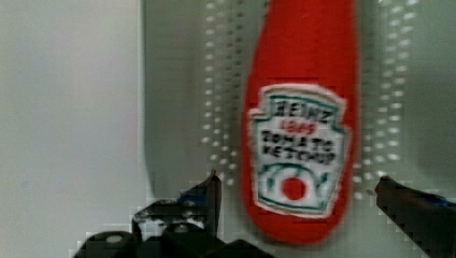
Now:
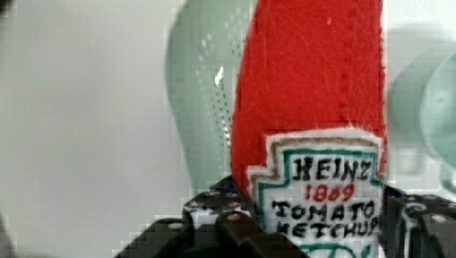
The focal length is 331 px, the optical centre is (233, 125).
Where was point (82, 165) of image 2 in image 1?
out of view
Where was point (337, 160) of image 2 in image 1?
moved
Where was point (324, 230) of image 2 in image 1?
moved
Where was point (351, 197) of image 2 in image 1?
moved
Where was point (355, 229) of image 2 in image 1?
moved
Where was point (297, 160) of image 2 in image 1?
moved
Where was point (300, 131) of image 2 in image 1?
moved
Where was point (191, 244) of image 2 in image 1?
on the gripper
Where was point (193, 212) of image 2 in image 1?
on the gripper
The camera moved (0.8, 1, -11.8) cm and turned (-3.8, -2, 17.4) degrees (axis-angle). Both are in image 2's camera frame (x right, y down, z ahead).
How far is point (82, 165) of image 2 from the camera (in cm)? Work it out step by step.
Match in image 1: out of view, so can't triangulate
Depth ≈ 32.1 cm
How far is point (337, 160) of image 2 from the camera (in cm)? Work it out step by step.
Match in image 1: it moved, so can't triangulate
Depth ≈ 12.1 cm
